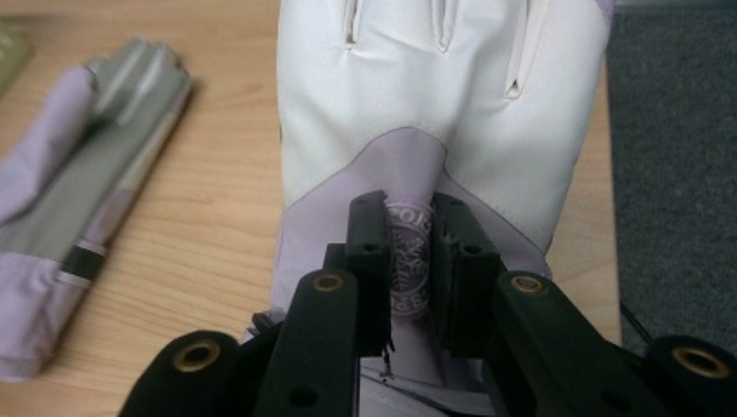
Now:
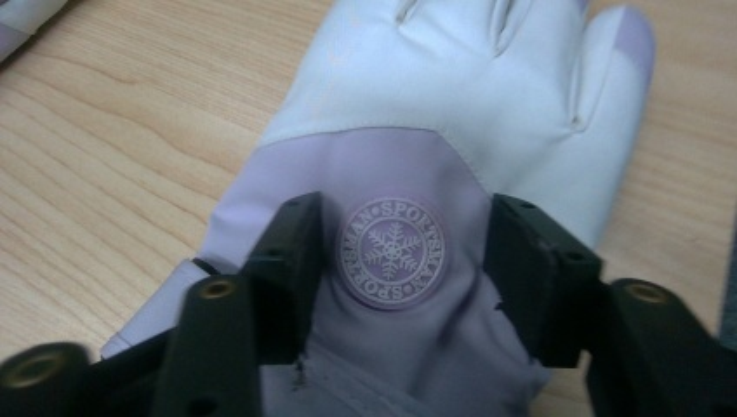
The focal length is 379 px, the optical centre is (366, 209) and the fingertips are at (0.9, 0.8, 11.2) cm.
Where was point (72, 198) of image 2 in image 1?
[199, 285]
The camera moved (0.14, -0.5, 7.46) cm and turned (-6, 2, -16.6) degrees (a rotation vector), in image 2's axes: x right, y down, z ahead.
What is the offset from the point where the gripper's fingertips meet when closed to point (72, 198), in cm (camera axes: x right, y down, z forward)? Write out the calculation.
In image 1: (199, 285)
Lens distortion: small
With the camera's turn undone = (199, 285) rotated by (6, -2, 16.6) degrees = (175, 193)
Shift in x = 175 − 72 = 103 px
Pixels from centre = 175 − 366 = -191 px
Depth = (focal length × move right − pixels from centre × move ahead) ÷ shift = (379 × 0.14 − (-191) × 7.46) ÷ 103 = (53.06 − (-1424.86)) ÷ 103 = 1477.92 ÷ 103 = 14.3 cm
Right of the camera ≈ -11.3 cm
Down from the camera ≈ -0.4 cm
From the fingertips = (right, down, depth) − fingertips = (-11.3, -0.4, 14.3) − (0.9, 0.8, 11.2) = (-12.2, -1.2, 3.1) cm
Between the fingers? no
